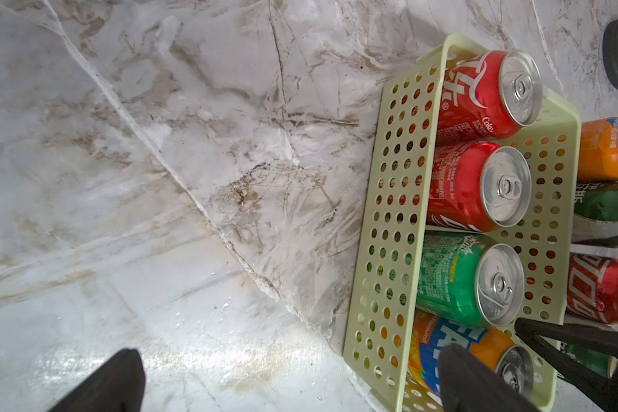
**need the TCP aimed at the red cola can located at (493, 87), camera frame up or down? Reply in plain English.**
Per the wrist feed, pointing the jaws at the red cola can located at (493, 87) needs a move up.

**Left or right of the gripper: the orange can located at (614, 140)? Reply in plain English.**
The orange can located at (614, 140) is positioned to the gripper's right.

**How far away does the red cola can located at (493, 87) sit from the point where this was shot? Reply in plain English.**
The photo places the red cola can located at (493, 87) at a depth of 0.224 meters.

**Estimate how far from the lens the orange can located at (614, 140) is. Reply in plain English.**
The distance from the camera to the orange can located at (614, 140) comes out to 0.308 meters.

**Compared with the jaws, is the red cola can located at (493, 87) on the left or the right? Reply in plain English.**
Compared with the jaws, the red cola can located at (493, 87) is off to the right.

